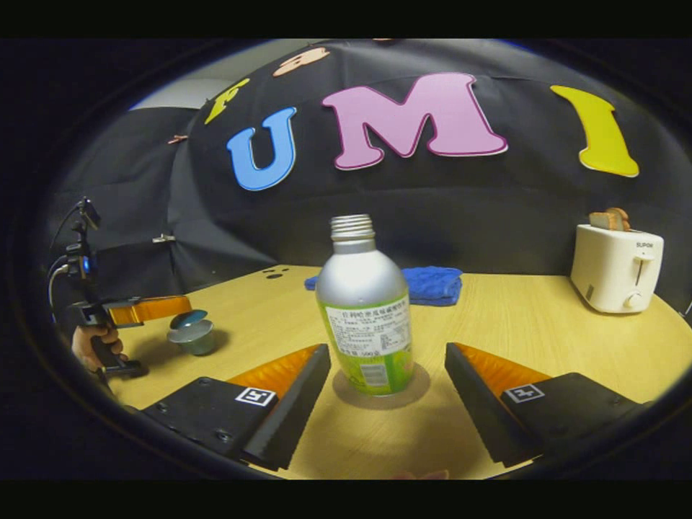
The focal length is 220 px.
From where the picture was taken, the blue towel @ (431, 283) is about 0.36 m away.
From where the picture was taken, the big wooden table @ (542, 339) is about 0.16 m away.
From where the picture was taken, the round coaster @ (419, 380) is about 0.17 m away.
